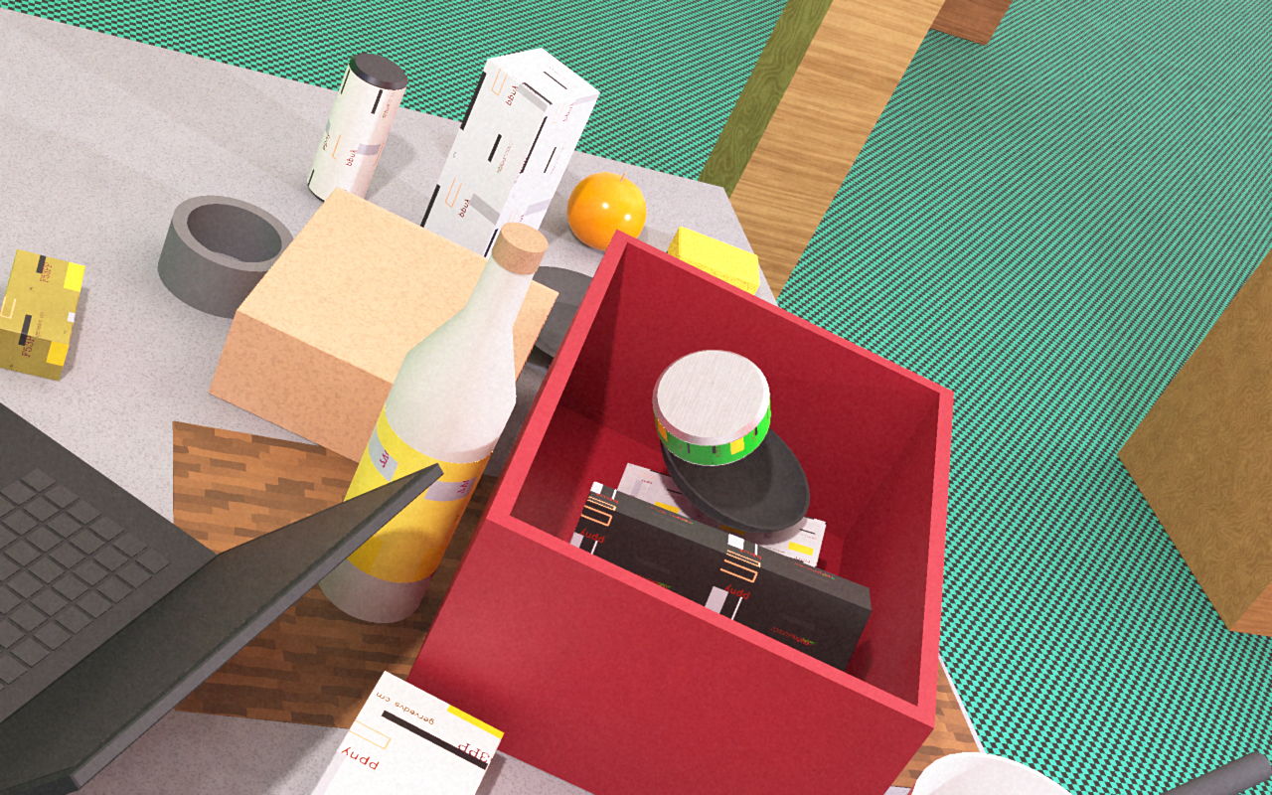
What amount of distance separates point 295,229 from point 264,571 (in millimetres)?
570

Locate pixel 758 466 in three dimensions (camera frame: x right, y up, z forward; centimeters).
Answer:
(9.8, -5.5, 136.8)

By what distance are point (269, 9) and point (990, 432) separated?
1506mm

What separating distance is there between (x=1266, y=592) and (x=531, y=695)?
200.5cm

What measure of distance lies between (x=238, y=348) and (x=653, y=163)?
2102 millimetres

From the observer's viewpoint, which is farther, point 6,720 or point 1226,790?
point 1226,790

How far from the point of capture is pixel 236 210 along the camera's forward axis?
4.569 ft

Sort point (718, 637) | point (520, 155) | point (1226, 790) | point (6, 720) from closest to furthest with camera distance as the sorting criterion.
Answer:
point (6, 720), point (718, 637), point (1226, 790), point (520, 155)

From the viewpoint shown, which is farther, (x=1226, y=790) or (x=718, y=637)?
(x=1226, y=790)

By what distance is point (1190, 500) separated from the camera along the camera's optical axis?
294.7cm

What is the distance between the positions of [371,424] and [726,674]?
1.179 feet

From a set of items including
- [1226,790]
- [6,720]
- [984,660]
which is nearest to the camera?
[6,720]

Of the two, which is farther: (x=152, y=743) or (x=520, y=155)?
(x=520, y=155)

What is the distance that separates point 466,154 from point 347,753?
2.086ft

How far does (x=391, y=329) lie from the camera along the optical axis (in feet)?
4.225

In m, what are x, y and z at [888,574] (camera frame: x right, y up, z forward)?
(0.186, -0.130, 1.261)

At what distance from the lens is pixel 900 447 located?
1399 mm

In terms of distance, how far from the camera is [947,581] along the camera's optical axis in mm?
2604

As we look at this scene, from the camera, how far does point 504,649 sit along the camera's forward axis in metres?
1.073

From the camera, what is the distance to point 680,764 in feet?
3.596

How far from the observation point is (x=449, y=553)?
49.10 inches

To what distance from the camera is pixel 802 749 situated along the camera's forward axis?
1.071m

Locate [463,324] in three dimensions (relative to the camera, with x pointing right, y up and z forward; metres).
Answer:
(-0.106, 0.045, 1.052)
